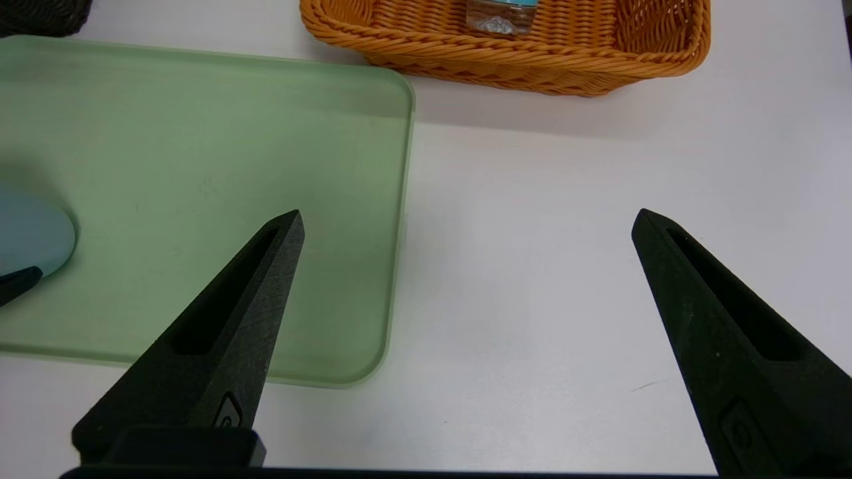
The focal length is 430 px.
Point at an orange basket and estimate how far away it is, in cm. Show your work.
Pixel: (505, 60)
Edge pixels: (344, 48), (709, 48)
Span in pixels = 709 - 344 = 365 px
Physical span: about 25.7 cm
Distance from the camera = focal length * physical span / span in pixels = 430 * 25.7 / 365 = 30.3 cm
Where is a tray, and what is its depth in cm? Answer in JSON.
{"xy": [199, 132], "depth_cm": 37.1}
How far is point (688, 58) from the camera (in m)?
0.299
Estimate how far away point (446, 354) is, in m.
0.331
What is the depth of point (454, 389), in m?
0.325
